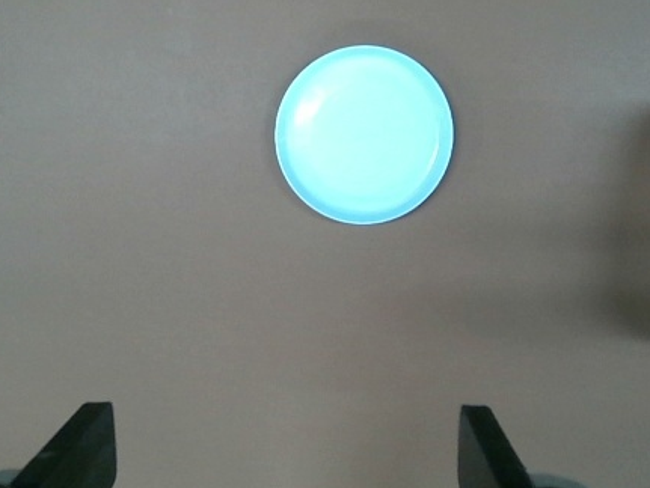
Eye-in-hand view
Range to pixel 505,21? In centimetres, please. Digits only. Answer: 59.4
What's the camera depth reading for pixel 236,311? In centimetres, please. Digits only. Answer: 66.5
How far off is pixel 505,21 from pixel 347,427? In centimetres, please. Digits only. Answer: 47.6
